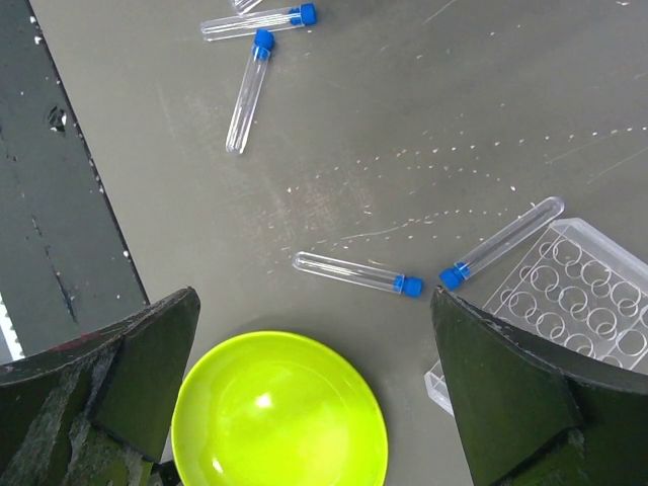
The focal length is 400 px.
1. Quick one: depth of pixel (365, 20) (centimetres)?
27.0 cm from the camera.
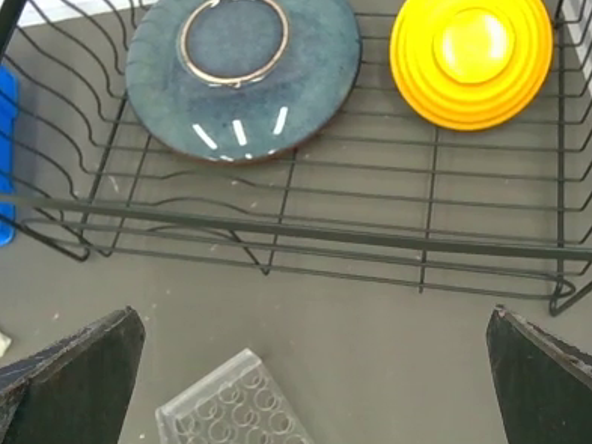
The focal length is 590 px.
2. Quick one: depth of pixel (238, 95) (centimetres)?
49.2 cm from the camera.
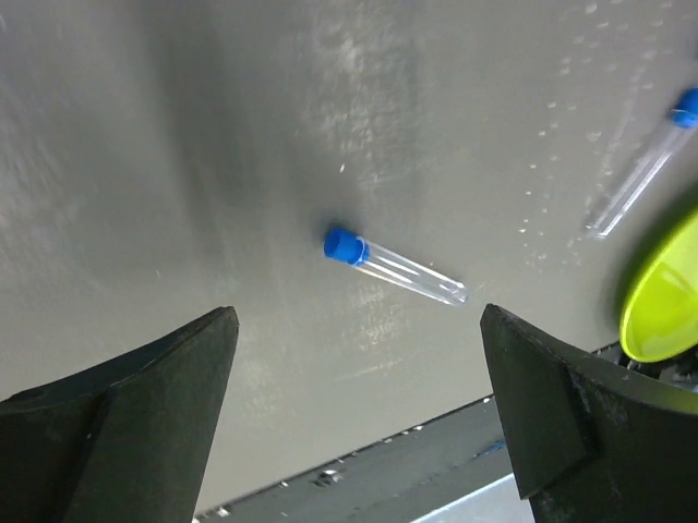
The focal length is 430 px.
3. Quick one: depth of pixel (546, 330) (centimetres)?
28.5 cm from the camera.
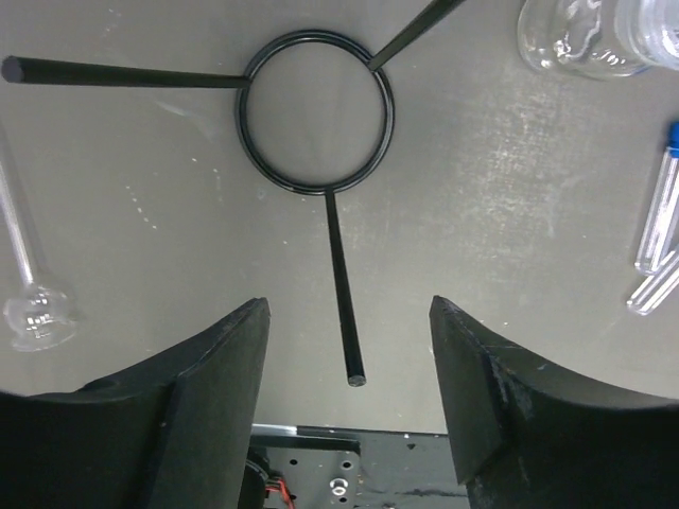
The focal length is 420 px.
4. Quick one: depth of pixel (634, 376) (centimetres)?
28.9 cm from the camera.
